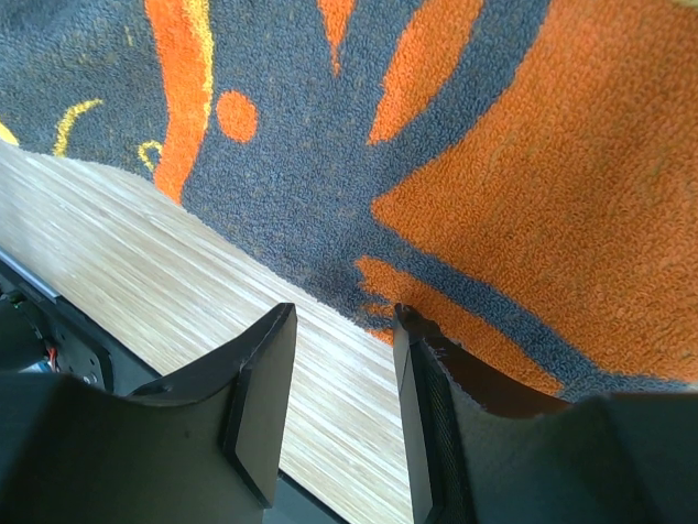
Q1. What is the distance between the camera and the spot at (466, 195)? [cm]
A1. Looks like 11.4 cm.

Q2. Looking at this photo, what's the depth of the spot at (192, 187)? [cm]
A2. I'd say 17.5 cm.

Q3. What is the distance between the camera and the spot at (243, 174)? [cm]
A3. The camera is 15.7 cm from the spot at (243, 174).

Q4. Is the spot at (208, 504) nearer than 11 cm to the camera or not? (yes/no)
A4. yes

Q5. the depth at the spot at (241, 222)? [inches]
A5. 6.6 in or so.

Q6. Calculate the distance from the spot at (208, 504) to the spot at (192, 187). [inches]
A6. Straight line: 5.2 in.

